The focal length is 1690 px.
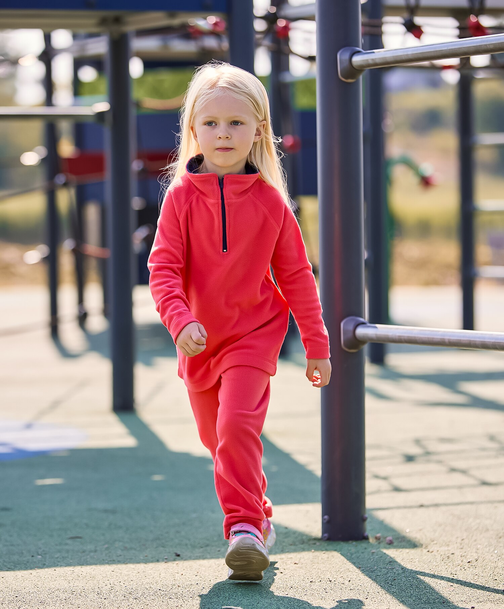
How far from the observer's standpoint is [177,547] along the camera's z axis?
435cm

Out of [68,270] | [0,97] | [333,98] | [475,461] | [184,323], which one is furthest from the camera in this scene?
[0,97]

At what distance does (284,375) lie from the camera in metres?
10.7

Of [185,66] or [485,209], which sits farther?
[185,66]

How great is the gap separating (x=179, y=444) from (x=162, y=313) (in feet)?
11.2

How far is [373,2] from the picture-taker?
10359 mm

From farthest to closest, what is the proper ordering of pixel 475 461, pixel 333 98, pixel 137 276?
pixel 137 276 > pixel 475 461 > pixel 333 98

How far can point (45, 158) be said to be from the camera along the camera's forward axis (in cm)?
1518

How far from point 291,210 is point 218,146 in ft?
0.91

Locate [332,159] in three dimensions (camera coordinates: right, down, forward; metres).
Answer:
(0.20, -0.36, 4.22)

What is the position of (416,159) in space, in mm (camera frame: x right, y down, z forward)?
(6899, -6083, 70562)

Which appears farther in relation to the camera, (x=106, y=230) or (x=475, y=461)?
(x=106, y=230)

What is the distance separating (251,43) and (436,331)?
10.6 ft

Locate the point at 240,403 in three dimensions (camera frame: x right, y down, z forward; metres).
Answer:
(-0.02, 0.22, 3.73)

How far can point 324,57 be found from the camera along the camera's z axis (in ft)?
13.8

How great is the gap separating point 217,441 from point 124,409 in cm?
440

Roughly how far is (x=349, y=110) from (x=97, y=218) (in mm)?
23376

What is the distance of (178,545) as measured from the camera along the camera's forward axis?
14.4ft

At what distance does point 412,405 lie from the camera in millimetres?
8578

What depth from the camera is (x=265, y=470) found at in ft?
20.2

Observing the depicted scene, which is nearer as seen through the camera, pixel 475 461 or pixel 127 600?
pixel 127 600

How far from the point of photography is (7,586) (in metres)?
3.71

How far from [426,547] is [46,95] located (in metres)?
10.7
